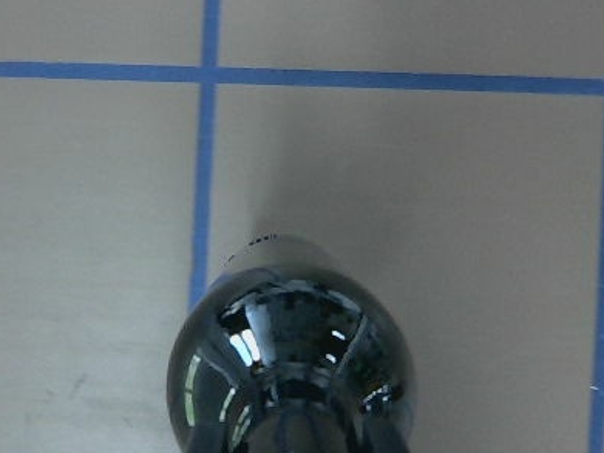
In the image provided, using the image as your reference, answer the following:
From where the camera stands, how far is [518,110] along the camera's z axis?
0.434 m

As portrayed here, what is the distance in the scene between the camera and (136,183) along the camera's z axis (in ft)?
1.375

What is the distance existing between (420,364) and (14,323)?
9.62 inches

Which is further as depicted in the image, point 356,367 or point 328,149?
point 328,149

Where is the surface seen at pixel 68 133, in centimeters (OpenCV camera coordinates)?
(-13.9, -5.5, 41.5)

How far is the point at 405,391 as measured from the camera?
0.212 m

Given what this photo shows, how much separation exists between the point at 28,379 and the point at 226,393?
0.277 m

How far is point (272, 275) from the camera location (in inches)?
8.27

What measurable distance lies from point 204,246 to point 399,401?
9.23 inches

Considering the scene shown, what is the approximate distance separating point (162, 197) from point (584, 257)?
0.253m

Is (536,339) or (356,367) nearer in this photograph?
(356,367)

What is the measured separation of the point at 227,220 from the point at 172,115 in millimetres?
71

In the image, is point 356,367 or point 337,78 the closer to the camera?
point 356,367

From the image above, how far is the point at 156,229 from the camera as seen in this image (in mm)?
421

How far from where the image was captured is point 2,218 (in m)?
0.414

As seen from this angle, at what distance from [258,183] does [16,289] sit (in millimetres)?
159

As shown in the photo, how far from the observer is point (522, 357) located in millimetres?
441

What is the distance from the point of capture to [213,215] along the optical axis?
1.389 feet

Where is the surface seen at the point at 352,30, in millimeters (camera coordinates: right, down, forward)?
(30, -116, 424)

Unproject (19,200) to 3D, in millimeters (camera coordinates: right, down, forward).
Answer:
(-169, -16, 415)

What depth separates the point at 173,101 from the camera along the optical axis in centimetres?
41.8
